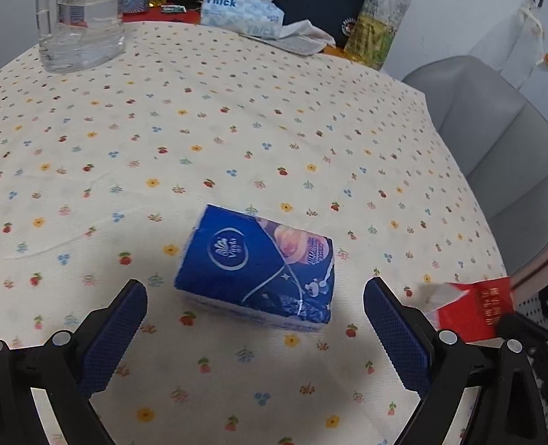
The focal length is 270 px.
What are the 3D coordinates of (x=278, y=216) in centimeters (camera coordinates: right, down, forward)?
(0.3, -0.4, 17.5)

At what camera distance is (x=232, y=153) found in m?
0.20

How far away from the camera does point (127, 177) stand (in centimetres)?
16.0

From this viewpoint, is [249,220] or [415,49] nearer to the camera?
[249,220]

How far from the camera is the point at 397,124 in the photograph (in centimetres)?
32.2

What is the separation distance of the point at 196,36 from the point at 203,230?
0.35 meters

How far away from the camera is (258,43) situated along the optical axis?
0.36m

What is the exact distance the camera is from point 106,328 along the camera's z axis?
2.82 inches

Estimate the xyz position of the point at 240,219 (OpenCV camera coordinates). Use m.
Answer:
(-0.018, -0.002, 0.144)

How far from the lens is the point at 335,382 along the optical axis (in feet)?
0.40

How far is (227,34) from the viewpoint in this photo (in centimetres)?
34.8

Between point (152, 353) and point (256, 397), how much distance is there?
0.174 ft

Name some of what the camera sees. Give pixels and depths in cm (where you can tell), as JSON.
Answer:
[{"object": "clear water jug", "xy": [79, 1]}, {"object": "tissue box", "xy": [241, 7], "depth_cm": 34.7}, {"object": "flowered tablecloth", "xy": [210, 134], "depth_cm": 20.6}, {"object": "blue tissue pack", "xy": [256, 272], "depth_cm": 12.5}]

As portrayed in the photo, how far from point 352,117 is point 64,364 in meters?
0.33

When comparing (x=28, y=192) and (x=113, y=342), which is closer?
(x=113, y=342)

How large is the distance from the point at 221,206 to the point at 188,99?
12.7cm

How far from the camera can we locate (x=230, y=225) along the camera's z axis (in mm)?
140

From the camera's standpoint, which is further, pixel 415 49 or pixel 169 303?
pixel 415 49
